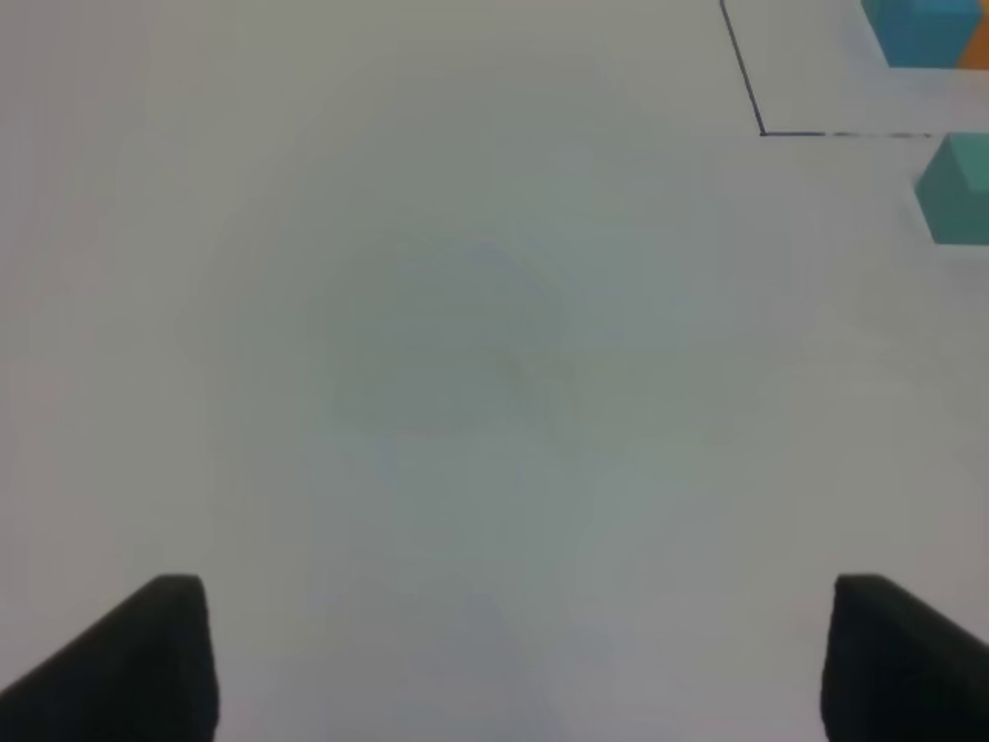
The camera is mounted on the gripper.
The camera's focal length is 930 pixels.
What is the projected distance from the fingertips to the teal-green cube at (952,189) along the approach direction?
375 mm
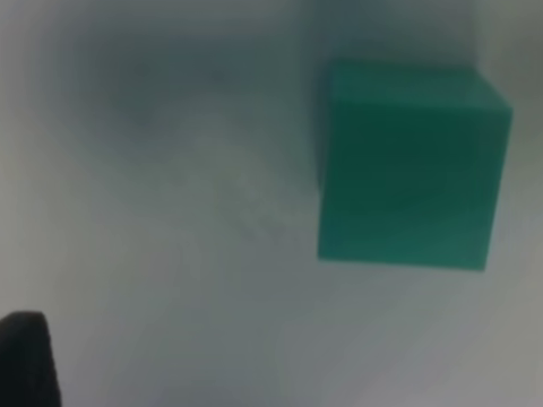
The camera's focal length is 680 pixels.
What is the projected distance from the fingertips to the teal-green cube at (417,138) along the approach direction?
37 mm
